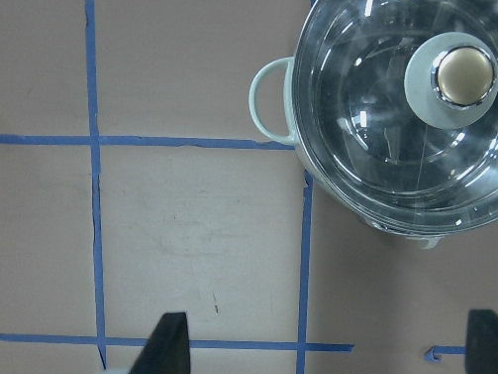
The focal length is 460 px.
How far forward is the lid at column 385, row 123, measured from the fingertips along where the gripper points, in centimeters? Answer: 31.6 centimeters
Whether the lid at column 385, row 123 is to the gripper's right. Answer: Yes
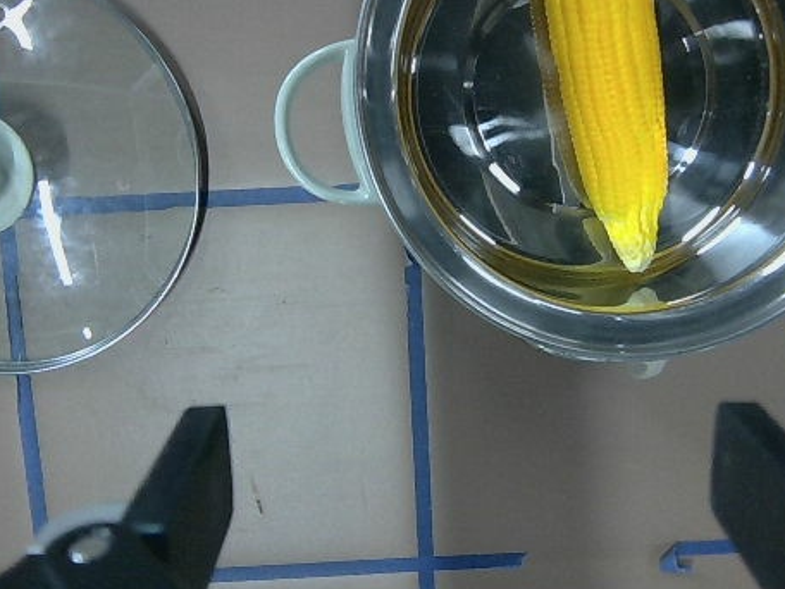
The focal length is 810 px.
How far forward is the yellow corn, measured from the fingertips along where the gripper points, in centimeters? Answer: 23.3 centimeters
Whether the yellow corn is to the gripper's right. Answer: Yes
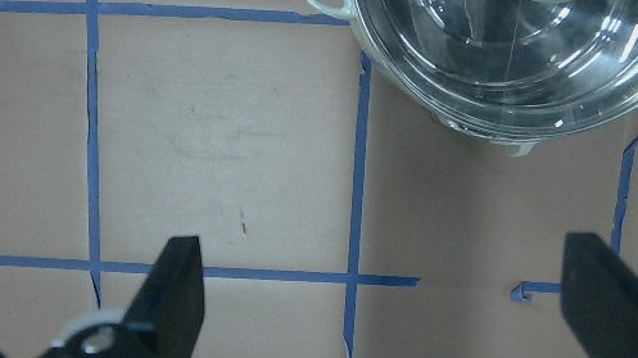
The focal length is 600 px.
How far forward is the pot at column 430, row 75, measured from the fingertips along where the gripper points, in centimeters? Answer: 25.6 centimeters
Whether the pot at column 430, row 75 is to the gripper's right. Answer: Yes
